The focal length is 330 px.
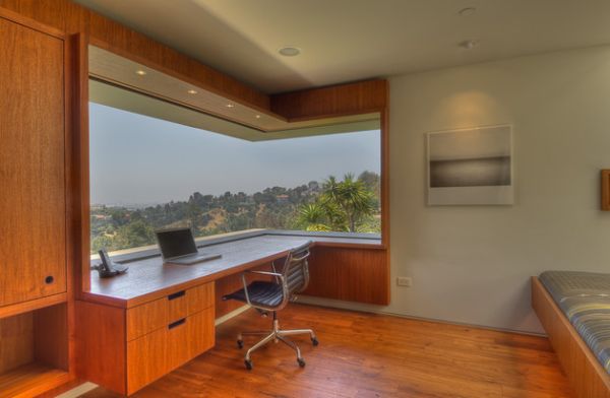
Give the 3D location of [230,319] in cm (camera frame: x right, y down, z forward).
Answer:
(-77, 125, 341)

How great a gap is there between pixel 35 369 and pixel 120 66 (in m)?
1.88

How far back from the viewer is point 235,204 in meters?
4.20

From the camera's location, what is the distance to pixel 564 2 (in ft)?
6.86

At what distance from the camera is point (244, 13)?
7.20 feet

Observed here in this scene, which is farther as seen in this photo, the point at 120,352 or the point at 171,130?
the point at 171,130

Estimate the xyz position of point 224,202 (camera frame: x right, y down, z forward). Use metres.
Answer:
(-0.99, 0.04, 4.02)

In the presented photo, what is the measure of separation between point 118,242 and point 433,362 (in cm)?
270

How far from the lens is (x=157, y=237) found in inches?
101

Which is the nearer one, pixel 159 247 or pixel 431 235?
pixel 159 247

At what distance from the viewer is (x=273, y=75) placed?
3.30 m

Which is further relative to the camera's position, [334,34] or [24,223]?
[334,34]

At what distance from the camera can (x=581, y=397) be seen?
1.70m

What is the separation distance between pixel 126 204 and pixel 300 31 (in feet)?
6.57

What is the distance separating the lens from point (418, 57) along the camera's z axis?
2.95 m

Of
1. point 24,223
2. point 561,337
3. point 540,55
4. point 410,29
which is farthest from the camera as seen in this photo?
point 540,55

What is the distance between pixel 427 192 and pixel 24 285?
10.3 ft

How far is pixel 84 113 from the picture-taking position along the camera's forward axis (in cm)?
184

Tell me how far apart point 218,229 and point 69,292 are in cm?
209

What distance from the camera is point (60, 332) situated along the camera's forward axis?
1856 millimetres

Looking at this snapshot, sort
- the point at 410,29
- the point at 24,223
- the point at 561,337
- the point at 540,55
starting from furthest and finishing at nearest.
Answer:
the point at 540,55 > the point at 410,29 > the point at 561,337 > the point at 24,223

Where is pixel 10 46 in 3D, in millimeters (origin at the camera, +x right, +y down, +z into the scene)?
(-1399, -727, 1565)

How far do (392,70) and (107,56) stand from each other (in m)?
2.45
